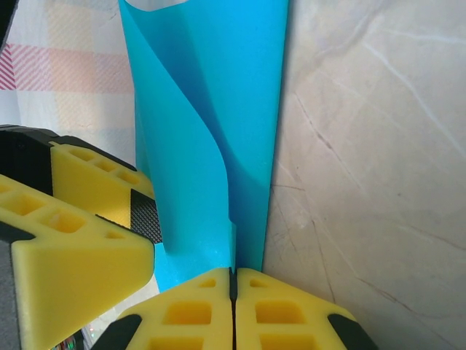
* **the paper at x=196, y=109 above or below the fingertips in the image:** Above.
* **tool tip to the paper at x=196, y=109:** 5.8 centimeters.
